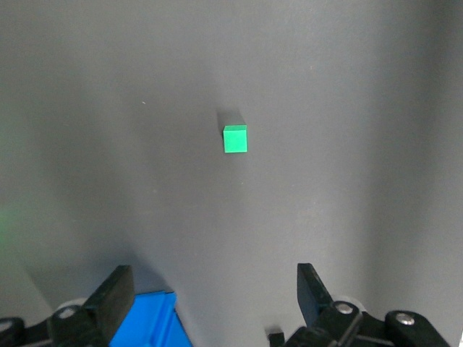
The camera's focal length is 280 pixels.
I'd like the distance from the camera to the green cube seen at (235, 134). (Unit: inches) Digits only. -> 17.0
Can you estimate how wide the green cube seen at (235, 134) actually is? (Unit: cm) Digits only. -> 3.6
